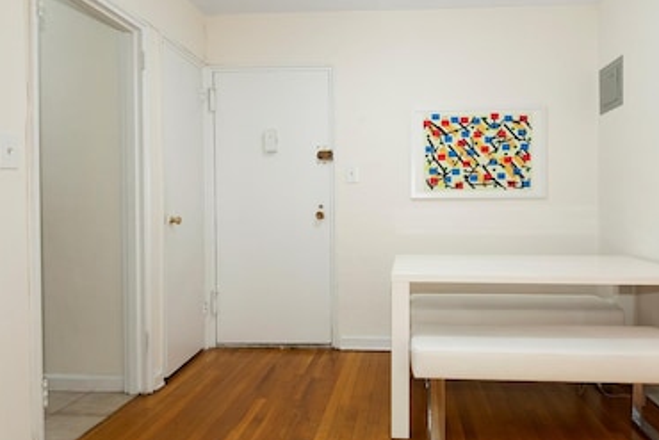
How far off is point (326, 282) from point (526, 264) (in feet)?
4.99

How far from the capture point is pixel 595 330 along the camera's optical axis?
6.64ft

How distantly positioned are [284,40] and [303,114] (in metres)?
0.54

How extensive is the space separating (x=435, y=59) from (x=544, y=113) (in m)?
0.83

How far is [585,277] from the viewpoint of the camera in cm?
186

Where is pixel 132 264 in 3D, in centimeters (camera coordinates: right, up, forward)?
(-102, -23, 264)

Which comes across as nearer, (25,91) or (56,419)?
(25,91)

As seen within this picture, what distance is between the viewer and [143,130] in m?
2.61

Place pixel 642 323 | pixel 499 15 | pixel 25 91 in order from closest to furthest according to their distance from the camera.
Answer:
pixel 25 91 < pixel 642 323 < pixel 499 15

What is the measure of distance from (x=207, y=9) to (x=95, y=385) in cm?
242

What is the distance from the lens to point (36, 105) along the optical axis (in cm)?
189

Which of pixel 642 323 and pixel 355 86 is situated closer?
pixel 642 323

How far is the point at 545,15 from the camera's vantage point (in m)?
2.97

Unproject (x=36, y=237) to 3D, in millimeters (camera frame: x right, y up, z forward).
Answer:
(-1086, -59, 1920)

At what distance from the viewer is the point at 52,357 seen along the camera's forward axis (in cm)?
285

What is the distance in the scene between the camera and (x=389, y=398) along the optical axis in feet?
8.24

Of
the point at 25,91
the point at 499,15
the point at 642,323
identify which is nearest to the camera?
the point at 25,91

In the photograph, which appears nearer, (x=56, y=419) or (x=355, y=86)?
(x=56, y=419)

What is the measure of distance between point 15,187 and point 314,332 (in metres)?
2.07

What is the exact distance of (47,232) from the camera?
9.26 ft

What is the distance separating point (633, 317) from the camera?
8.25ft

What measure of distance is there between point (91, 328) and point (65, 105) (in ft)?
4.03

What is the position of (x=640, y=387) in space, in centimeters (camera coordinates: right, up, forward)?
(143, -76, 205)
